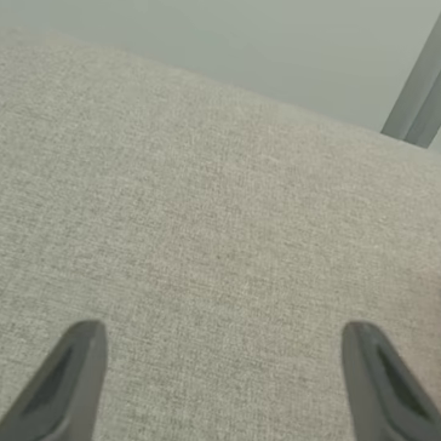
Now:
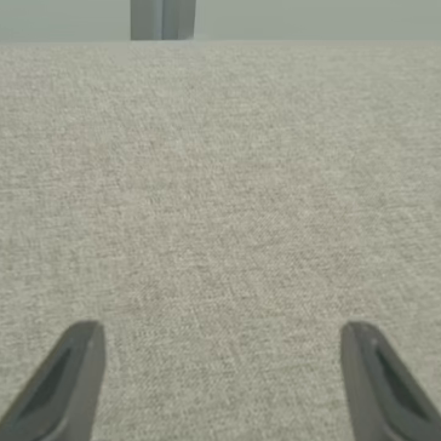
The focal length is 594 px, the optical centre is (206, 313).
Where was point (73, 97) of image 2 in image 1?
[407, 180]
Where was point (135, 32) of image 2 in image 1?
[388, 130]
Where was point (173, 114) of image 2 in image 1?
out of view
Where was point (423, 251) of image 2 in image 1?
out of view
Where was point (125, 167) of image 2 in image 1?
out of view
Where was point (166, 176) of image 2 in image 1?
out of view
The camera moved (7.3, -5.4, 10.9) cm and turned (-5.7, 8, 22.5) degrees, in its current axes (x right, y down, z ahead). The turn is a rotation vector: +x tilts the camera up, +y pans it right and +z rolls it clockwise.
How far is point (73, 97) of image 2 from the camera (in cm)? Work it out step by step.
Match in image 1: (407, 180)
Lens distortion: small
With the camera's turn undone = (407, 180) rotated by (5.7, -8, -22.5) degrees = (248, 71)
Disparity in x = 248 - 73 = 175 px
Pixels from centre = 248 - 206 = 42 px
Depth = (focal length * move right - pixels from centre * move ahead) / disparity = (594 * 7.3 - 42 * 10.9) / 175 = (4336.2 - 457.8) / 175 = 3878.4 / 175 = 22.2 cm
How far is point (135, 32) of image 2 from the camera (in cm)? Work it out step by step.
Match in image 1: (388, 130)
Lens distortion: small
With the camera's turn undone = (388, 130) rotated by (5.7, -8, -22.5) degrees = (212, 28)
Disparity in x = 212 - 135 = 77 px
Pixels from centre = 212 - 206 = 6 px
Depth = (focal length * move right - pixels from centre * move ahead) / disparity = (594 * 7.3 - 6 * 10.9) / 77 = (4336.2 - 65.4) / 77 = 4270.8 / 77 = 55.5 cm
